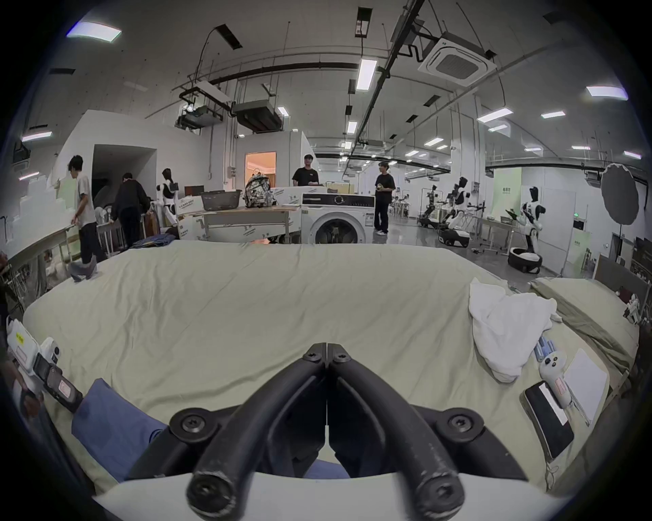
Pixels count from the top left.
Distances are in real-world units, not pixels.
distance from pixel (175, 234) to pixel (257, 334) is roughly 378 cm
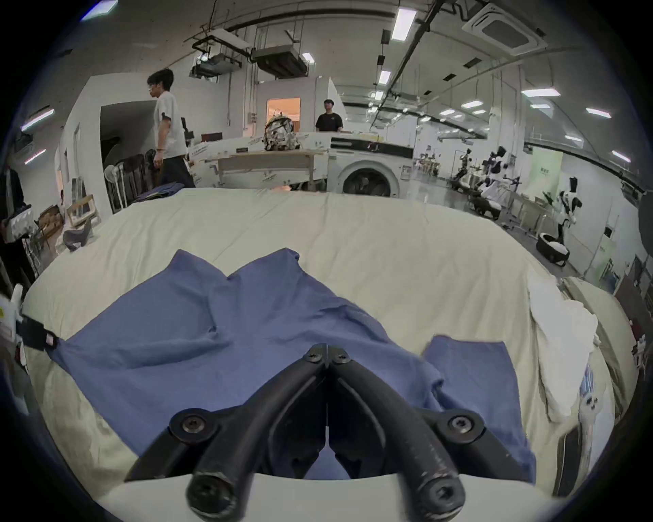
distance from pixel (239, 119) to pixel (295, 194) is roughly 585 cm
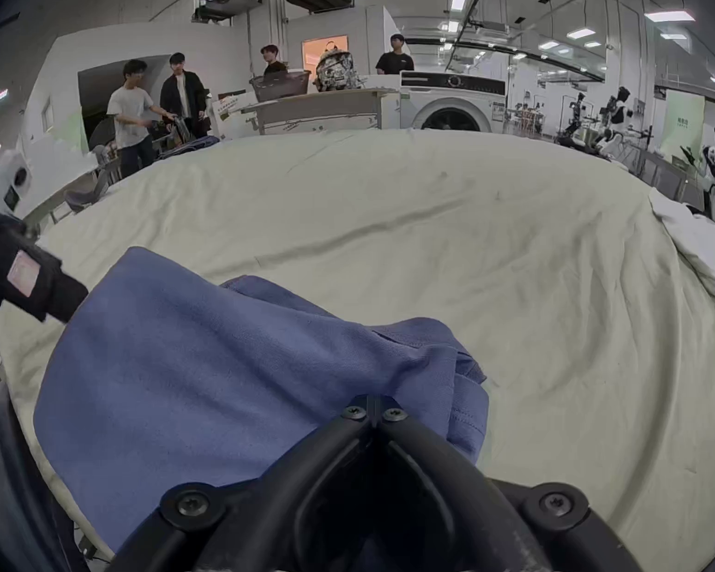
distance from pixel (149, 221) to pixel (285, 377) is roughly 35 cm
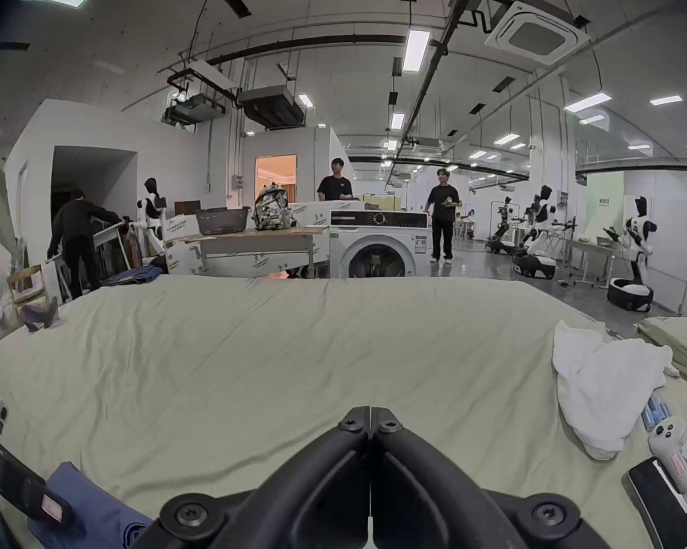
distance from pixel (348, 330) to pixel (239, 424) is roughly 32 cm
